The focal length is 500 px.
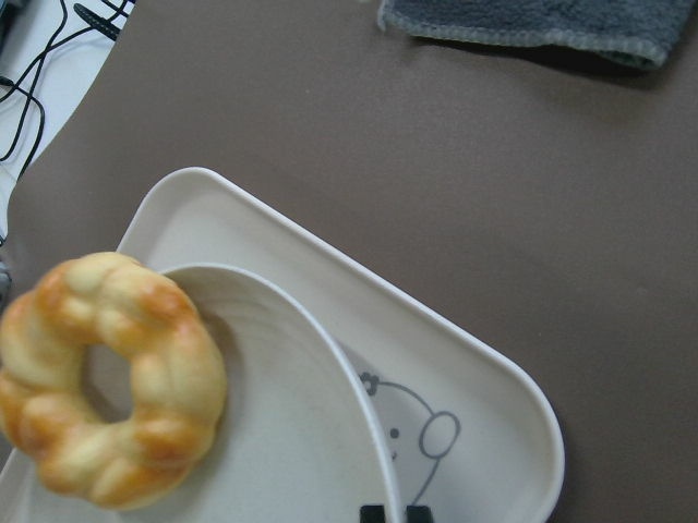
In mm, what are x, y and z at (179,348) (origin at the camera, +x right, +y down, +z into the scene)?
(-65, 34, 193)

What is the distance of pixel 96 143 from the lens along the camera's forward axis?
30.2 cm

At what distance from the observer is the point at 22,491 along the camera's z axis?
10.07 inches

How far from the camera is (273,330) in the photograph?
0.20 m

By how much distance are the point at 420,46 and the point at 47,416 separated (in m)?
0.21

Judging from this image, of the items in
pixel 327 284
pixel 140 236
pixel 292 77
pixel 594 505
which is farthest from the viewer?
pixel 140 236

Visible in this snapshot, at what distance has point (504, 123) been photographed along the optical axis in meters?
0.20

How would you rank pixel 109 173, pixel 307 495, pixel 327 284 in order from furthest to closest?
pixel 109 173 > pixel 327 284 > pixel 307 495

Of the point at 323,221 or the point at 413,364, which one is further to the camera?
the point at 323,221

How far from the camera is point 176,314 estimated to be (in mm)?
198

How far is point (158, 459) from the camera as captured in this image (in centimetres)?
19.2

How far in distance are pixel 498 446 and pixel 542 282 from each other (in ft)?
0.20

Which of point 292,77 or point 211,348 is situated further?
point 292,77

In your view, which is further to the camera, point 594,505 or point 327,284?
point 327,284

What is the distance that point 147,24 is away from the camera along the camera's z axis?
0.983 feet

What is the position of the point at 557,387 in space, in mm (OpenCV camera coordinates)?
(71, 44, 173)

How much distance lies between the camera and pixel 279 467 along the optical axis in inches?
7.92

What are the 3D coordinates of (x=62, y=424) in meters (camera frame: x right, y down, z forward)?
(-0.113, 0.065, 0.197)

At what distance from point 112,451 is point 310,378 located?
0.08m

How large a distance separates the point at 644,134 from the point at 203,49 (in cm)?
22.0

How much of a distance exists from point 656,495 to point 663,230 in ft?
0.28

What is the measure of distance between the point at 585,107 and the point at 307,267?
126 millimetres

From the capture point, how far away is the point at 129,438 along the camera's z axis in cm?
19.5
